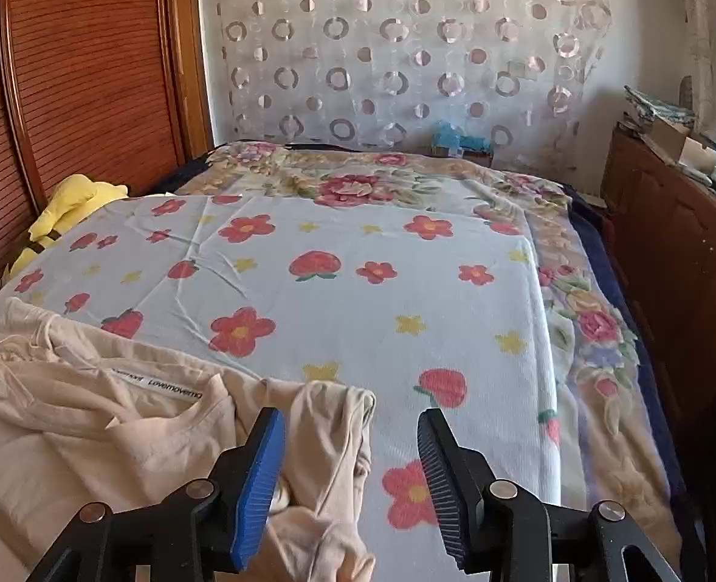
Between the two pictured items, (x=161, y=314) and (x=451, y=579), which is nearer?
(x=451, y=579)

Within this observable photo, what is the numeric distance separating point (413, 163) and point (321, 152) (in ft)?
1.216

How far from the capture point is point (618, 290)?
29.73 inches

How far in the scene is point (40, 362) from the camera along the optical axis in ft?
0.647

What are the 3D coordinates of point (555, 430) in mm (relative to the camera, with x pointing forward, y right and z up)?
(183, 113, -77)

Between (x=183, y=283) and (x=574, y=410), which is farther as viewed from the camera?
(x=574, y=410)

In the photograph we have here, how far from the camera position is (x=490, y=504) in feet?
0.216

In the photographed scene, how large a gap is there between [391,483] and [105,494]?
151 mm

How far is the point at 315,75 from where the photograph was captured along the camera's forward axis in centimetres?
188.2

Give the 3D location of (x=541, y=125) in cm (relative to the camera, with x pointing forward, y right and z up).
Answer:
(171.3, 97.7, 90.7)

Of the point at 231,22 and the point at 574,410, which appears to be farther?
the point at 231,22

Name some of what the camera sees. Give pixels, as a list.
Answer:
- shirt (110,428)

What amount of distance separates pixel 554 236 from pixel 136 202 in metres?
0.981

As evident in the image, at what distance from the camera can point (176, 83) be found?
1.178 m

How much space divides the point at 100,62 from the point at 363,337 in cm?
125.8

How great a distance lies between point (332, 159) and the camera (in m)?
1.372

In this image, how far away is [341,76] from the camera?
1.862 metres

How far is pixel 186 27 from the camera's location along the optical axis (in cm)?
167.0
